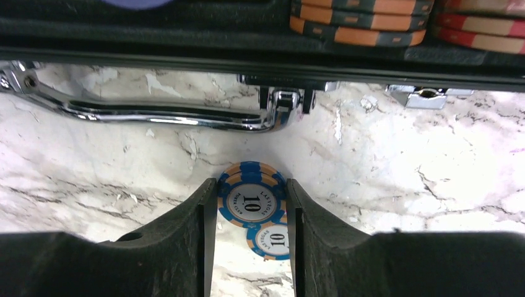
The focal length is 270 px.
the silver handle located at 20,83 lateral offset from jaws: Left by 83 millimetres.
